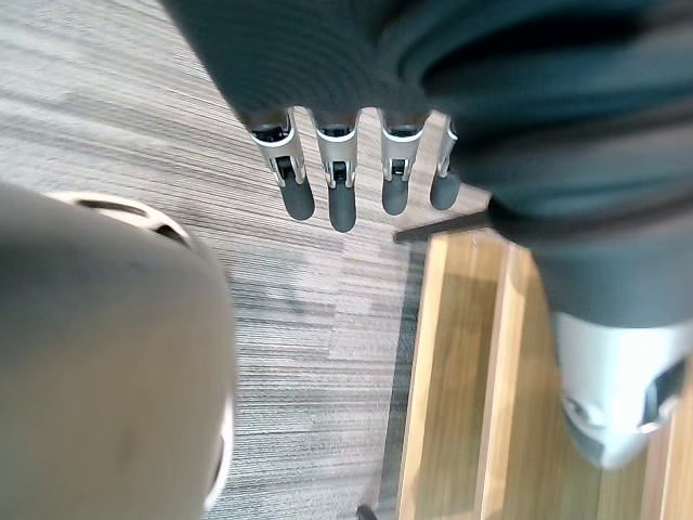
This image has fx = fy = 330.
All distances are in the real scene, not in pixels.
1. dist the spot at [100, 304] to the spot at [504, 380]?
That's roughly 394 millimeters.
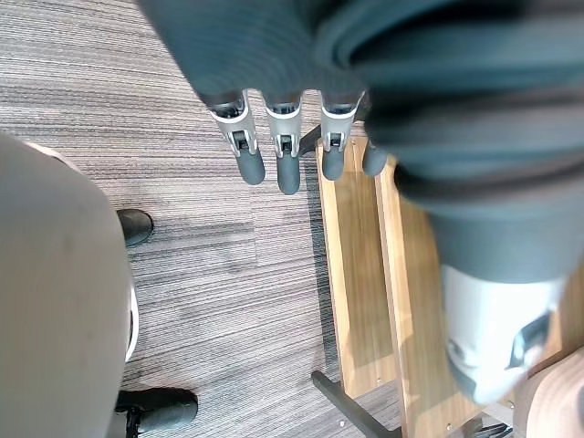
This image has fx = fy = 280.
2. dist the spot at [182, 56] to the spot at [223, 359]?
That's roughly 585 millimeters.
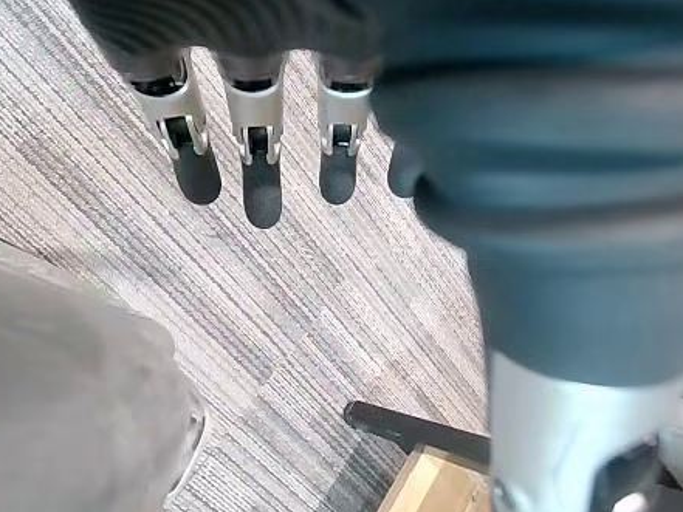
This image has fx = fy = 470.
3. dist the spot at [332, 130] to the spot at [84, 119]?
That's roughly 303 millimeters.
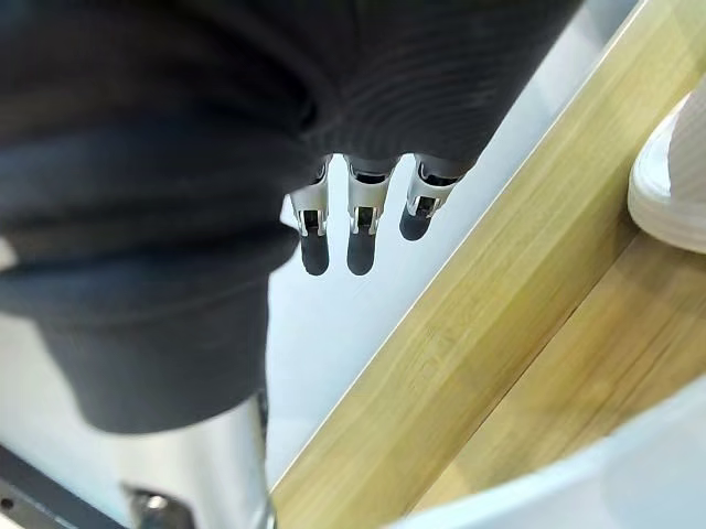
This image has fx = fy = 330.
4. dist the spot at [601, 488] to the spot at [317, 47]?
That's roughly 128 millimeters.
